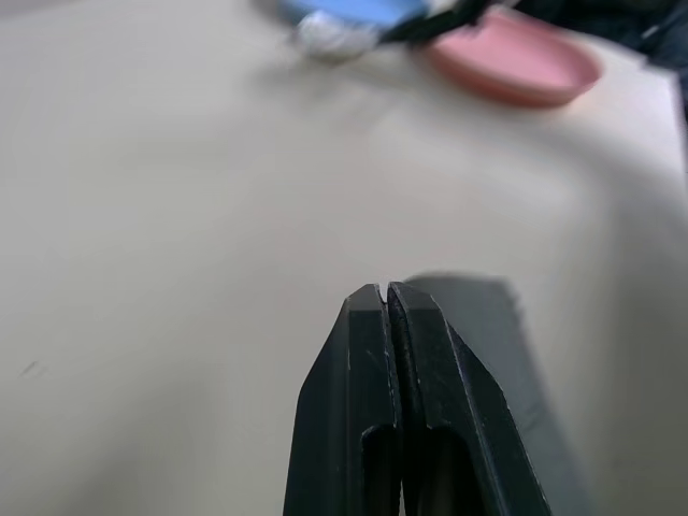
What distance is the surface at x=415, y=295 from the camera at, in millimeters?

82 millimeters

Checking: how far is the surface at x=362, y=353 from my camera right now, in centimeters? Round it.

7 centimeters

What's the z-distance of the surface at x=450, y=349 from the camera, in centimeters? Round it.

7 centimeters

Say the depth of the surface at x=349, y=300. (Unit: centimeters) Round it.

8 centimeters

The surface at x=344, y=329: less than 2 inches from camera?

no

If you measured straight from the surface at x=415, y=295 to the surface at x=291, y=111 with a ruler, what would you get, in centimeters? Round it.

28 centimeters

